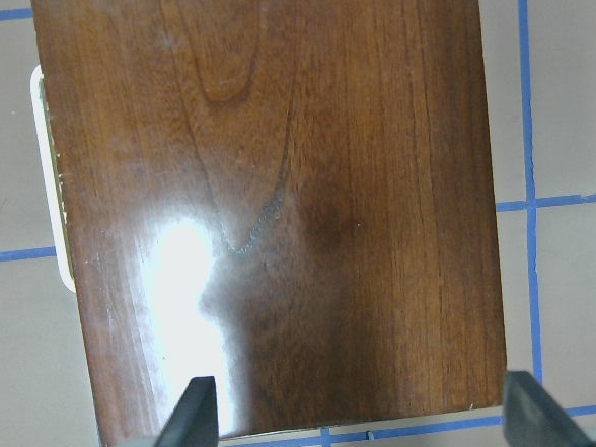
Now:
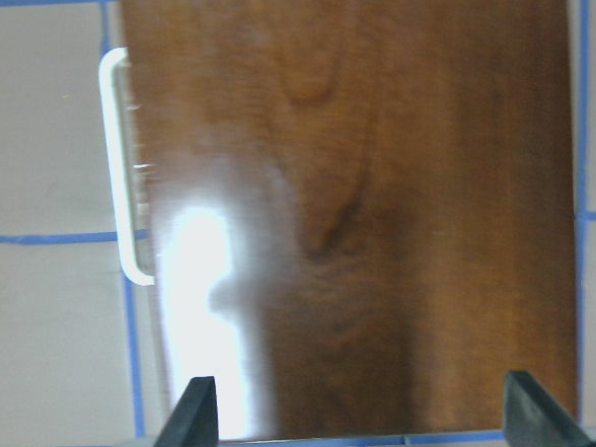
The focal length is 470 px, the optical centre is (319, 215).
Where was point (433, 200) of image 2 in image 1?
[354, 193]
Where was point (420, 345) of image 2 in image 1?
[350, 335]
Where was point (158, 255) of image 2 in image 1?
[86, 262]
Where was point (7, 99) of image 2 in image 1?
out of view
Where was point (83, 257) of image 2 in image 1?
[39, 269]
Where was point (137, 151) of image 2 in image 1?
[57, 161]
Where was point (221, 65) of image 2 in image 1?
[137, 71]
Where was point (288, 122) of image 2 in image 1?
[207, 123]
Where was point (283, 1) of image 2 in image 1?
[194, 6]
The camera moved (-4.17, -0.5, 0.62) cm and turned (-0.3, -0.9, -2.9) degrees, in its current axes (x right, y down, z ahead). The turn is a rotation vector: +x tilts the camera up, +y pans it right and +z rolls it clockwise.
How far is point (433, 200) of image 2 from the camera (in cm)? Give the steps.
In image 1: (354, 193)
Lens distortion: small
With the camera's turn undone = (354, 193) rotated by (0.3, 0.9, 2.9) degrees = (363, 192)
Parallax in x = 363 - 433 = -70 px
Pixels from centre = 363 - 319 = 44 px
Depth = (focal length * move right - pixels from centre * move ahead) / parallax = (470 * (-4.17) - 44 * 0.62) / (-70) = (-1959.9 - 27.28) / (-70) = -1987.18 / (-70) = 28.4 cm
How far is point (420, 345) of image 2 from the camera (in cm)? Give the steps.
In image 1: (350, 335)
Lens distortion: small
With the camera's turn undone = (350, 335) rotated by (0.3, 0.9, 2.9) degrees = (351, 334)
Parallax in x = 351 - 420 = -69 px
Pixels from centre = 351 - 319 = 32 px
Depth = (focal length * move right - pixels from centre * move ahead) / parallax = (470 * (-4.17) - 32 * 0.62) / (-69) = (-1959.9 - 19.84) / (-69) = -1979.74 / (-69) = 28.7 cm
